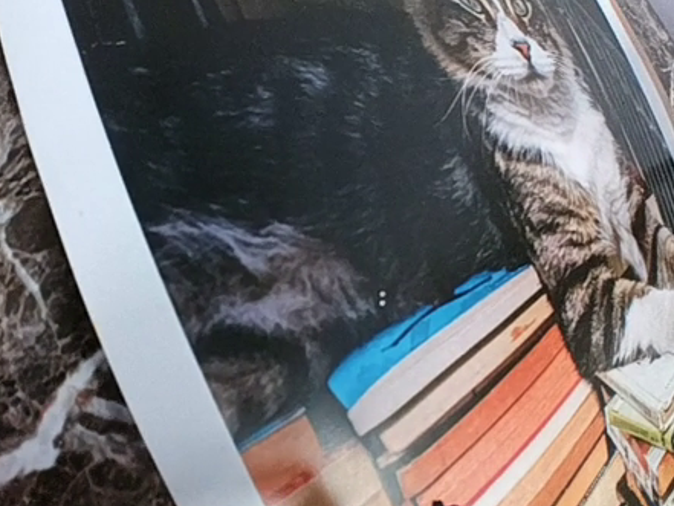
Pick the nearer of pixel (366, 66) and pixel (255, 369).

Pixel (255, 369), it seems.

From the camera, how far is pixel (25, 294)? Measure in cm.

Depth: 9 centimeters.

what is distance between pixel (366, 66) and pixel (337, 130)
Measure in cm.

~3 centimeters

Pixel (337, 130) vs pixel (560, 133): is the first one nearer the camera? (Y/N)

Y

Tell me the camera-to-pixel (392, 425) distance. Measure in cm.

The depth is 12 centimeters.

